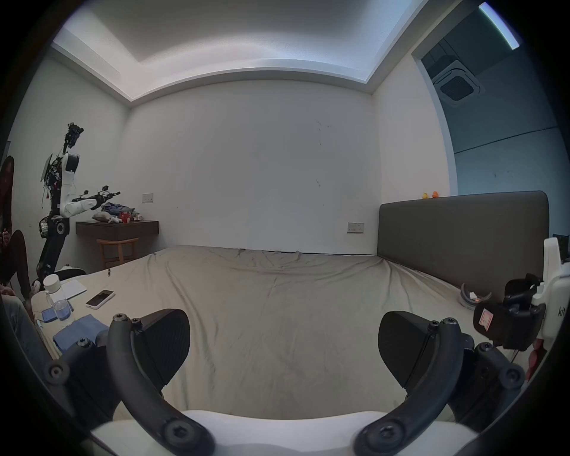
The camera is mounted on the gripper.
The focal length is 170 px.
the point at <396, 238> camera range: 1.20 meters
the point at <344, 263> camera range: 1.18 meters
the point at <271, 146> camera range: 1.45 meters
the point at <221, 189> camera range: 1.46 meters
